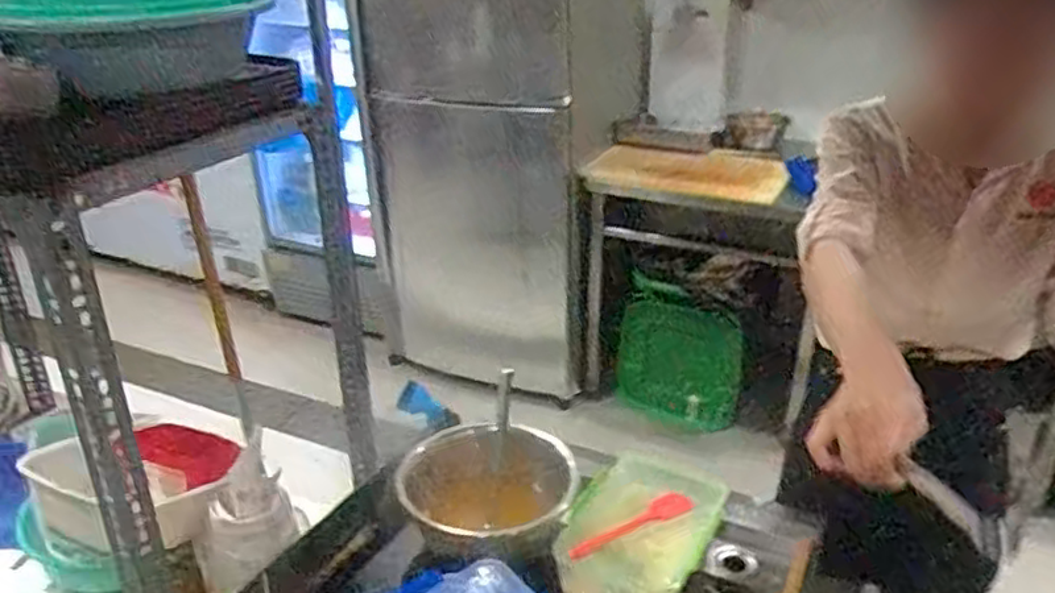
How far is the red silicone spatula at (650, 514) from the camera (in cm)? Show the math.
Edges: (568, 553), (691, 499)
Actual span ≈ 17.8 cm
Apparent span = √((691 − 568)² + (553 − 499)²) = 134 px
Focal length ≈ 830 px
Depth = focal length × actual span / apparent span = 830 × 17.8 / 134 = 110.3 cm
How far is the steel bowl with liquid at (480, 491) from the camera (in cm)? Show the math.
Edges: (392, 484), (579, 484)
Actual span ≈ 26.5 cm
Apparent span = 579 − 392 = 187 px
Depth = focal length × actual span / apparent span = 830 × 26.5 / 187 = 117.6 cm
